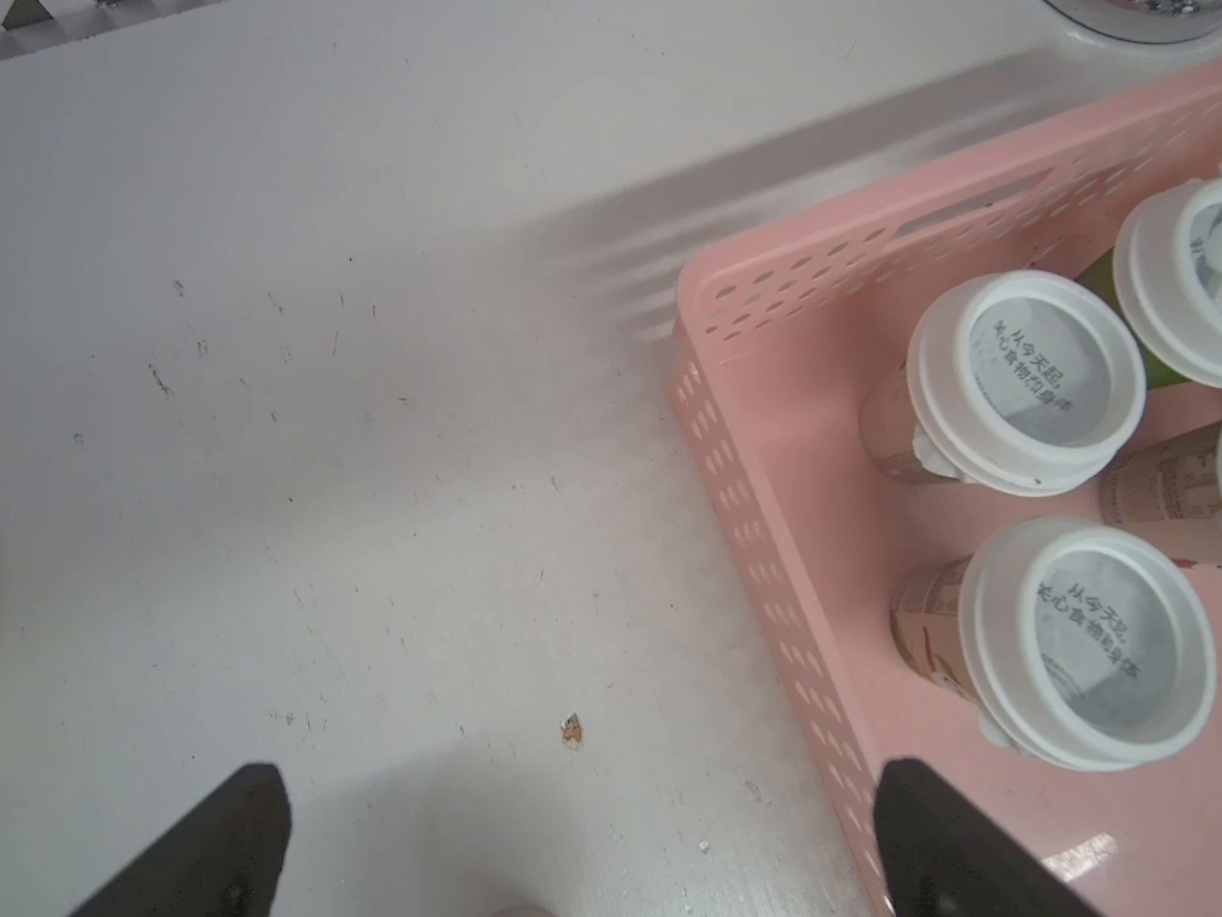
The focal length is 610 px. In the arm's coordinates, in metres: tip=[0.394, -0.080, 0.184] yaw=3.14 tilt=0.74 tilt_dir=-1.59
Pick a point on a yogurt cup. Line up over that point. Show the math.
Yogurt cup: pixel (1058, 627)
Going straight down, the gripper lands at: (534, 663)
Error right in the image ≈ 0.162 m
Error up in the image ≈ 0.015 m
Image right, in the arm's axes = (cos(yaw), sin(yaw)) = (cos(3.14), sin(3.14)) = (-1.000, 0.002)
Image up, in the arm's axes = (-sin(yaw), cos(yaw)) = (-0.002, -1.000)
Move = error right × image right + error up × image up = 0.162 × (-1.000, 0.002) + 0.015 × (-0.002, -1.000) = (-0.162, -0.015) m
New position = tip + move = (0.394, -0.080) + (-0.162, -0.015) = (0.232, -0.095) m
Distance to move = √((-0.162)² + (-0.015)²) = 0.163 m
Lined up already (within 0.02 m)? 0.163 ≥ 0.02, so no
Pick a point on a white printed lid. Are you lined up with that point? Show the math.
White printed lid: pixel (1027, 390)
Going straight down, the gripper lands at: (534, 663)
Error right in the image ≈ 0.169 m
Error up in the image ≈ 0.088 m
Image right, in the arm's axes = (cos(yaw), sin(yaw)) = (cos(3.14), sin(3.14)) = (-1.000, 0.002)
Image up, in the arm's axes = (-sin(yaw), cos(yaw)) = (-0.002, -1.000)
Move = error right × image right + error up × image up = 0.169 × (-1.000, 0.002) + 0.088 × (-0.002, -1.000) = (-0.169, -0.088) m
New position = tip + move = (0.394, -0.080) + (-0.169, -0.088) = (0.225, -0.168) m
Distance to move = √((-0.169)² + (-0.088)²) = 0.191 m
Lined up (within 0.02 m)? 0.191 ≥ 0.02, so no
